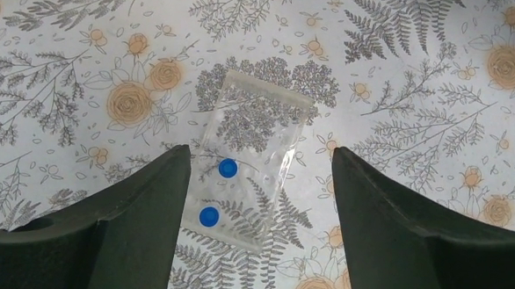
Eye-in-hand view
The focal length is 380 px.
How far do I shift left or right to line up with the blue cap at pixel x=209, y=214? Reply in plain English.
The horizontal offset in the image from the tool tip to the blue cap at pixel x=209, y=214 is 0.036 meters left.
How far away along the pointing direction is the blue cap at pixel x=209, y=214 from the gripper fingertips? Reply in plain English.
The approach depth from the fingertips to the blue cap at pixel x=209, y=214 is about 0.022 meters.
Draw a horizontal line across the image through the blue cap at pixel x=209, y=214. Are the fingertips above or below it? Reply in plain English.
The fingertips appear above the blue cap at pixel x=209, y=214 in the image.
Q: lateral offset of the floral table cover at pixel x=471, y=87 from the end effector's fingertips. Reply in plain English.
The side-to-side move that centers the gripper on the floral table cover is 0.202 meters right.
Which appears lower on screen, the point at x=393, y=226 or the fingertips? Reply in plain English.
In the camera image, the point at x=393, y=226 appears lower than the fingertips.
